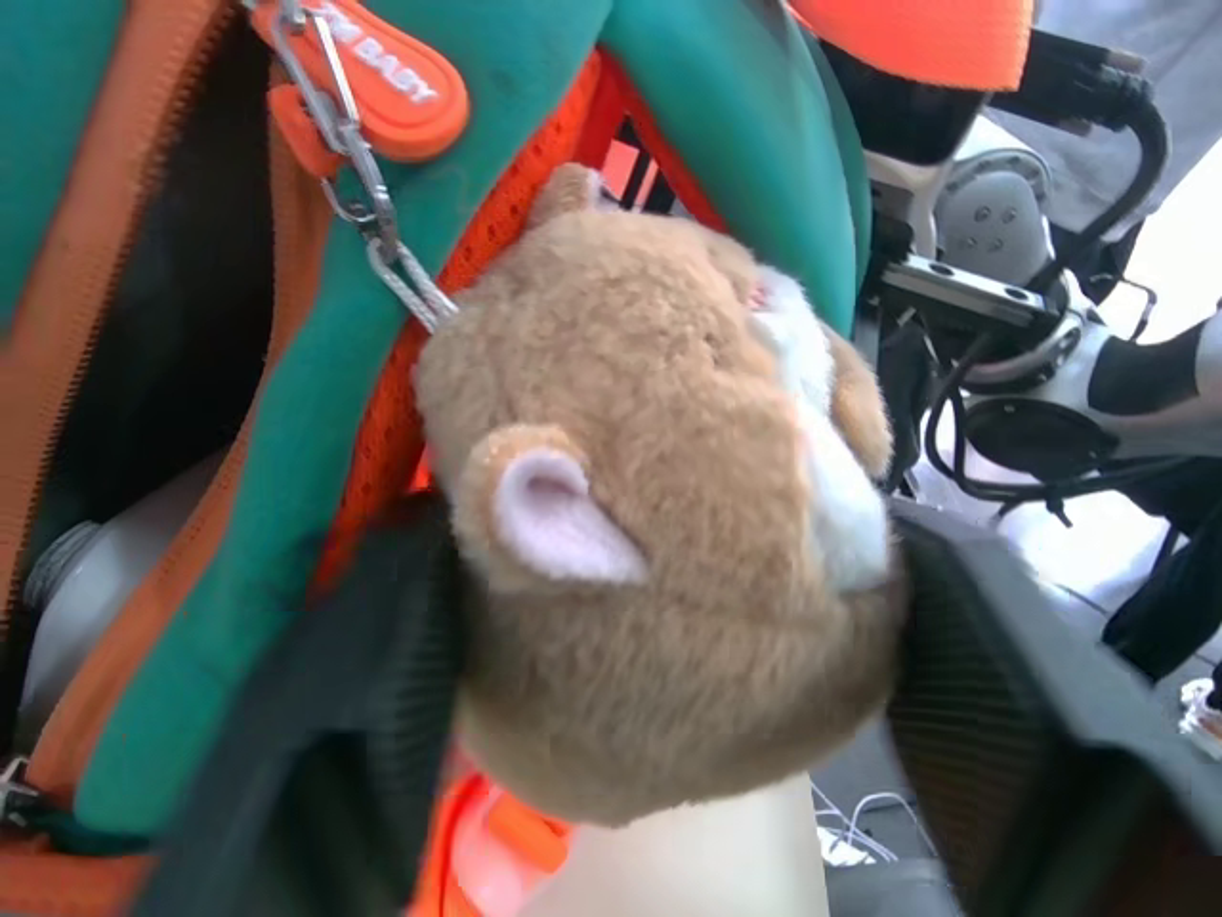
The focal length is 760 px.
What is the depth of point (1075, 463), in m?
0.32
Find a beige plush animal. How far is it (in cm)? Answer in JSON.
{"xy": [669, 554], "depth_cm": 7.0}
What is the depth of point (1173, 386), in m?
0.28
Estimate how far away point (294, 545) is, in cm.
8.5
